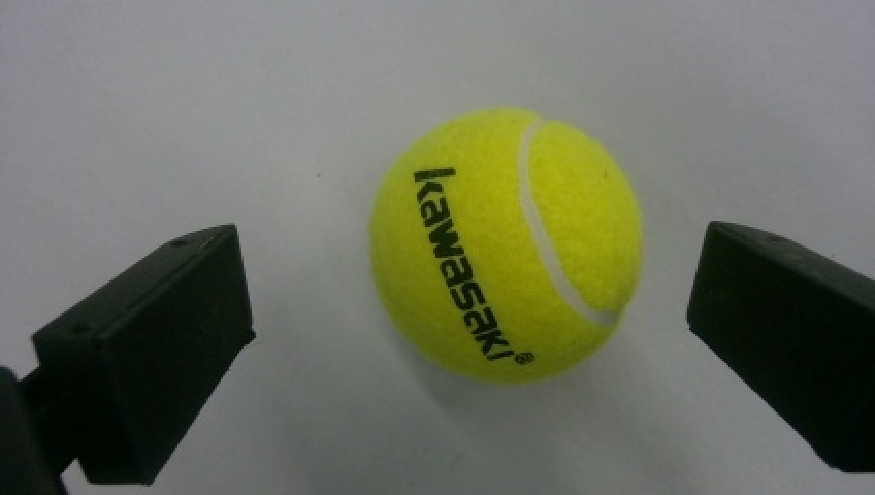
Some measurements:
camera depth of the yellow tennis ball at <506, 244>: 3.2 inches
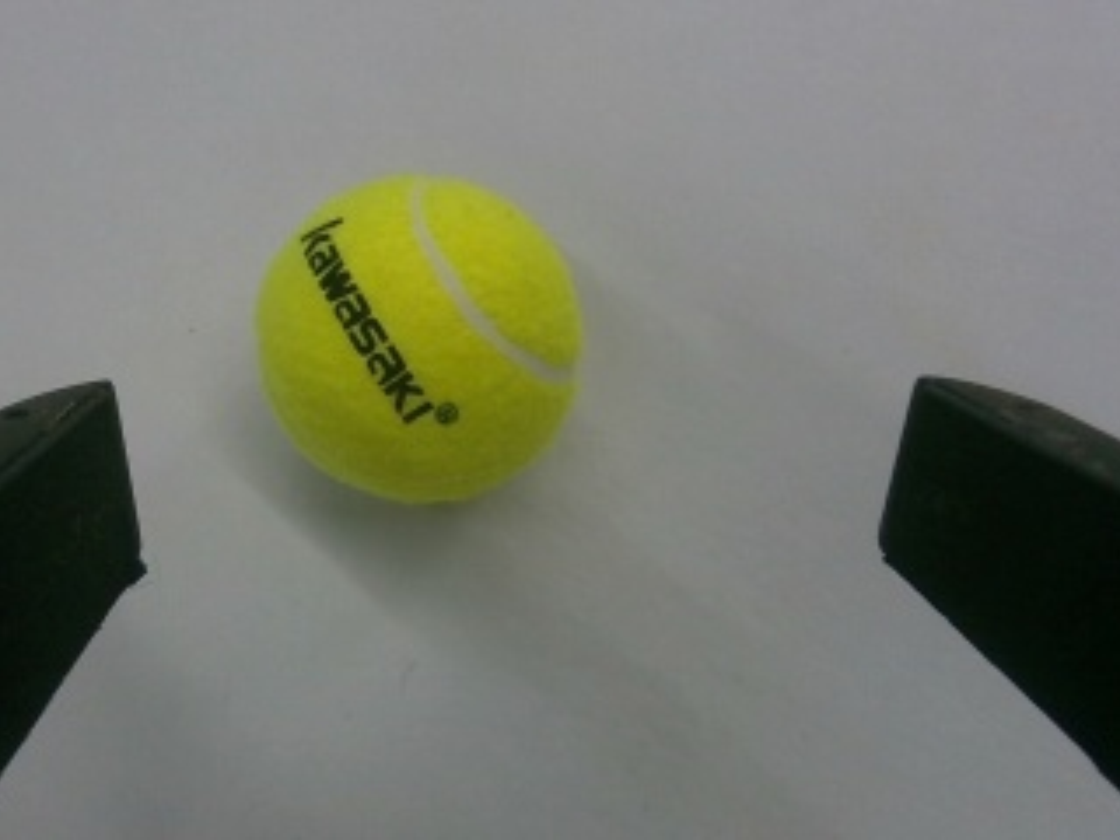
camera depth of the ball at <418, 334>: 5.0 inches
